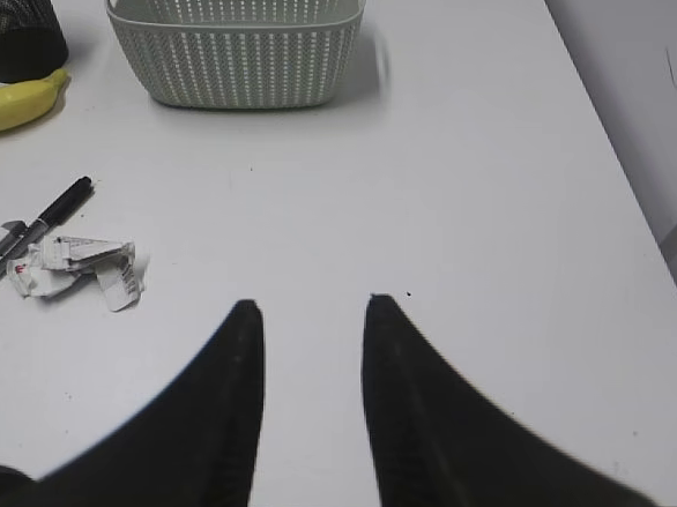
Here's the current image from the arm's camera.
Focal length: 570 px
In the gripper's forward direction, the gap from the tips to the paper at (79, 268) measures 226 mm.
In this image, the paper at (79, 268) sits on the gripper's left.
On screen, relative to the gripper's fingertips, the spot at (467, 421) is lower.
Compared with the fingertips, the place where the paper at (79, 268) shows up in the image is higher.
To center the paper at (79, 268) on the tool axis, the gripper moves 149 mm left and 104 mm down.
